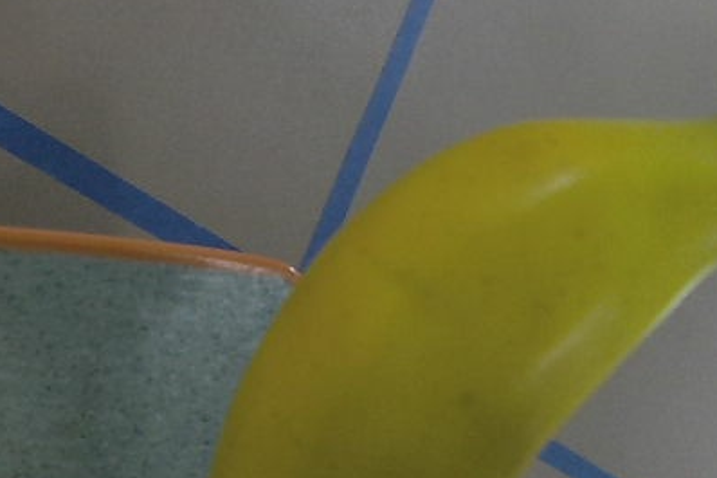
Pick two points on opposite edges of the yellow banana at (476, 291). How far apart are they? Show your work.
Physical size ~ 4.7 cm
Endpoints: (384, 193), (581, 402)
Size in pixels = sqrt((581 - 384)**2 + (402 - 193)**2) = 287 px
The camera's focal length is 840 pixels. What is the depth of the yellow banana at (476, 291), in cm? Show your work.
Depth = focal length * physical size / size in pixels = 840 * 4.7 / 287 = 13.8 cm
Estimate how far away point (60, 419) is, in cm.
18.6
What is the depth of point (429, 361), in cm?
12.7
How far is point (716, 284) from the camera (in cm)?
43.1
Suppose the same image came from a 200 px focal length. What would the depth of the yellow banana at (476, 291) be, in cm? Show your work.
Depth = focal length * physical size / size in pixels = 200 * 4.7 / 287 = 3.3 cm
